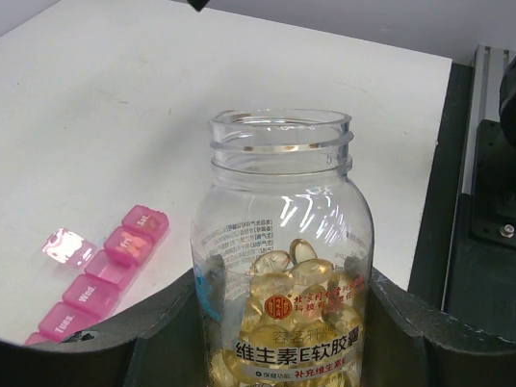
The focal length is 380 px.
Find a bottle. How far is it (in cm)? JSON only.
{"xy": [281, 230], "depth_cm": 9.3}
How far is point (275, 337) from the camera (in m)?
0.093
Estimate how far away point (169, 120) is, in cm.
49.1
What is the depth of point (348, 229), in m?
0.098
